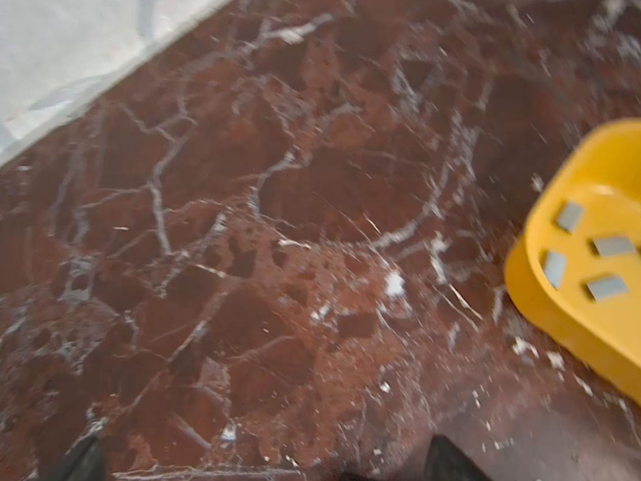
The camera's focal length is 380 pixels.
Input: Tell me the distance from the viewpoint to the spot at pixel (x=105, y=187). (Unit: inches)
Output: Depth: 14.4 inches.
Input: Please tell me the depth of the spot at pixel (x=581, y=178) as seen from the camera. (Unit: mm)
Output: The camera is 361 millimeters from the spot at pixel (x=581, y=178).
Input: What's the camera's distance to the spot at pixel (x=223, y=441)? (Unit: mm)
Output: The camera is 285 millimeters from the spot at pixel (x=223, y=441).
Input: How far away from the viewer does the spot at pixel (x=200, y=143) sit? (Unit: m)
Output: Estimated at 0.387 meters.
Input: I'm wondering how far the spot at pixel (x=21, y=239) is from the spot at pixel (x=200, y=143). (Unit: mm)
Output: Straight line: 199 millimeters.
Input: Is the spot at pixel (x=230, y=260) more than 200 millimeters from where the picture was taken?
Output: yes
